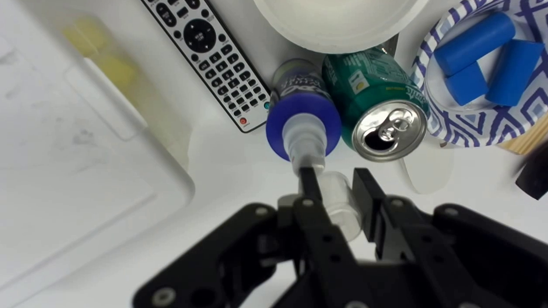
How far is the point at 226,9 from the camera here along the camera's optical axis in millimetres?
300

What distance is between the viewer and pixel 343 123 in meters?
0.241

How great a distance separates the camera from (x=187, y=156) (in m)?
0.367

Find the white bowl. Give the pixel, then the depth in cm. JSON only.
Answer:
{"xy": [342, 22], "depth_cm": 27.9}

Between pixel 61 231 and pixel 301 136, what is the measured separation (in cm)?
22.8

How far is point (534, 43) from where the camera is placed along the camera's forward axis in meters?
0.299

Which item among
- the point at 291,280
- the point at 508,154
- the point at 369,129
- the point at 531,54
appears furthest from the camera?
the point at 291,280

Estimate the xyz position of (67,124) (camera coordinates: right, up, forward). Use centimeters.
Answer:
(-14.7, 2.1, 23.0)

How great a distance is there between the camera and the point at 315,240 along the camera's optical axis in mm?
97

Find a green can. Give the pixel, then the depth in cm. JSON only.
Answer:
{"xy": [368, 87], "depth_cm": 22.7}

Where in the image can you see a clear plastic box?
(80,192)

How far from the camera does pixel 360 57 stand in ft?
0.859

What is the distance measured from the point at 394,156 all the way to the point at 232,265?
0.180 meters

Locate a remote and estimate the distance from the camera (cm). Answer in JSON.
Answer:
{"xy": [229, 79], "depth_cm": 31.0}

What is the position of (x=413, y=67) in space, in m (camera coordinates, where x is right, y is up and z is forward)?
(0.129, 0.080, 0.296)

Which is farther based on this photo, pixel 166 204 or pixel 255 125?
pixel 255 125

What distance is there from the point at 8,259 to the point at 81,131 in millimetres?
160

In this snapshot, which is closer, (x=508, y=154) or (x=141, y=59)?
(x=141, y=59)

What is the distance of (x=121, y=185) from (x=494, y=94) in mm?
359

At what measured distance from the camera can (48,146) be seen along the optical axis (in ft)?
0.783

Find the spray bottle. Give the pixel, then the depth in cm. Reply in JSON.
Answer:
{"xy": [294, 109], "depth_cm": 20.9}

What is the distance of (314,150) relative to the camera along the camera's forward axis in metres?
0.180

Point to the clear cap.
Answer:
(340, 205)
